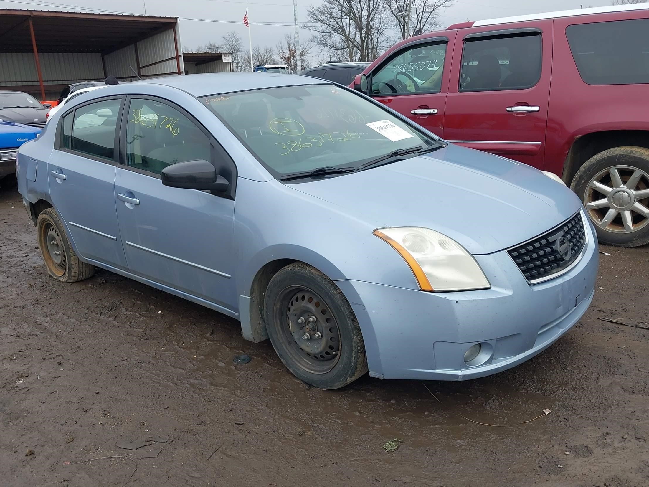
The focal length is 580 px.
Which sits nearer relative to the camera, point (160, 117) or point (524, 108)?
point (160, 117)

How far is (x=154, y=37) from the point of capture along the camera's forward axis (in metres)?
29.8

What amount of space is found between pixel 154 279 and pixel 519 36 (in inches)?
157

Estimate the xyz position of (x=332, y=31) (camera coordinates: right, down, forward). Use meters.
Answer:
(0.80, -20.62, 57.20)

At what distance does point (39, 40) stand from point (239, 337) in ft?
109

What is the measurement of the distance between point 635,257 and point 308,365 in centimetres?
326

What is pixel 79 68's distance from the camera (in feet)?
120

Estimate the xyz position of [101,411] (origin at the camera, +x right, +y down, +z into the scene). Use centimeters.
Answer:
(-116, 87, 301)

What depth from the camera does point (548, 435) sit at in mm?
2633

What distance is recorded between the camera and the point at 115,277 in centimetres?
503

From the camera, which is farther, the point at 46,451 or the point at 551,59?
the point at 551,59

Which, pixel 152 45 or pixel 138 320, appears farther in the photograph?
pixel 152 45

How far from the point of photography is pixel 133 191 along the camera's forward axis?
371cm

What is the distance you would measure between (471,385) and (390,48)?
4601 mm

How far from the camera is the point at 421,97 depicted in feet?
19.8

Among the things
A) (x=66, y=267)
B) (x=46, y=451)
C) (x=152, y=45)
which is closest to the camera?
(x=46, y=451)

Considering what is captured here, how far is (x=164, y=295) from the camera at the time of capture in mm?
4563

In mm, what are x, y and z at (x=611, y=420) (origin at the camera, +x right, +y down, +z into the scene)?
(1316, 814, 2694)

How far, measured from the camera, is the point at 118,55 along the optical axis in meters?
34.7

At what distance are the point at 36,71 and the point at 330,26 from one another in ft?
99.2

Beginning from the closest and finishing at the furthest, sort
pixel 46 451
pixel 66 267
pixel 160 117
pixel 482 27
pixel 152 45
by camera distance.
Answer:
pixel 46 451 < pixel 160 117 < pixel 66 267 < pixel 482 27 < pixel 152 45

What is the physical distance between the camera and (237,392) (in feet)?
10.3

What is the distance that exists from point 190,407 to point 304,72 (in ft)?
32.6
